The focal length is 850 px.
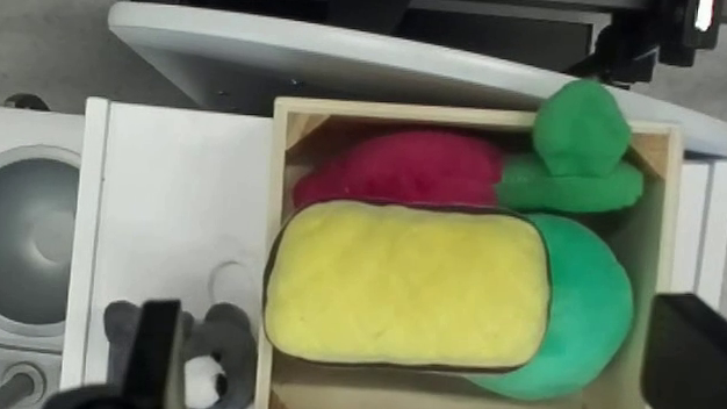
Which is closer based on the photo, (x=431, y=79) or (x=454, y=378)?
(x=431, y=79)

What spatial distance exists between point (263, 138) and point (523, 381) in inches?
5.31

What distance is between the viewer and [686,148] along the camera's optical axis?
334 millimetres

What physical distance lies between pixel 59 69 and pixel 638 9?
2.708ft

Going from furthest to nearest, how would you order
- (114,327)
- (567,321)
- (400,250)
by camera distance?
(114,327) → (567,321) → (400,250)

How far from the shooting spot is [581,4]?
18.52 inches

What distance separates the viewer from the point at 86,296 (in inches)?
13.00

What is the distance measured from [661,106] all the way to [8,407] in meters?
0.518

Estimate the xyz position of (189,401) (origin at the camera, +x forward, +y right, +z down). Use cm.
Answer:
(29.7, -6.2, 7.0)

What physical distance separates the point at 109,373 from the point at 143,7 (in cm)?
13.8

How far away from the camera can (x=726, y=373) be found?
14.1 cm

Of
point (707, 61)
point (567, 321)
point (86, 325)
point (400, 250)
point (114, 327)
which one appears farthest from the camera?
point (707, 61)

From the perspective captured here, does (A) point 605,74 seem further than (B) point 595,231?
Yes

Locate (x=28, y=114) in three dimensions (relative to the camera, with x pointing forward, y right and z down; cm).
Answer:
(69.2, -28.1, -7.6)

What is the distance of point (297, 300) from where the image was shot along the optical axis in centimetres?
24.2

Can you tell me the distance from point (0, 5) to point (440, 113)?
0.977 m

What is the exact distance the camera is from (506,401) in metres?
0.338

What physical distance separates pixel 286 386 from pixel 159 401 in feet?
0.711

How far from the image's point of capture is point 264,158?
336 millimetres

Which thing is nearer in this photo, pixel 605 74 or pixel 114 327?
pixel 114 327

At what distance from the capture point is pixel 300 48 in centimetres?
29.0

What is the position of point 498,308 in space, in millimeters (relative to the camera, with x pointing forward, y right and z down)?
(243, 37, 29)

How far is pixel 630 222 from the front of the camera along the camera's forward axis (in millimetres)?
298
